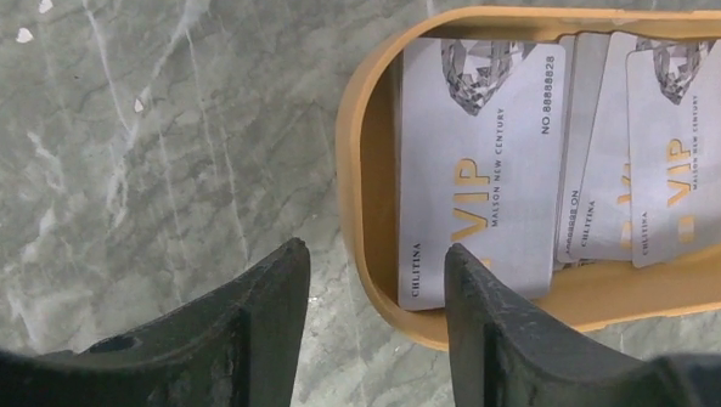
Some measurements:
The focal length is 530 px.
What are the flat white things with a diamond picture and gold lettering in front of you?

VIP cards

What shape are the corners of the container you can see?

The container's corners are rounded.

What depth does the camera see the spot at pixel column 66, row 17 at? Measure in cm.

15.8 cm.

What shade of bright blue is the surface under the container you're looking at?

It isn't blue; it's grey.

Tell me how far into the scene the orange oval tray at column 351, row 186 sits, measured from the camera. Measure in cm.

14.5 cm.

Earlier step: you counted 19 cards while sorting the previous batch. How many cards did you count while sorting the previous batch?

I counted 19 cards in the previous batch.

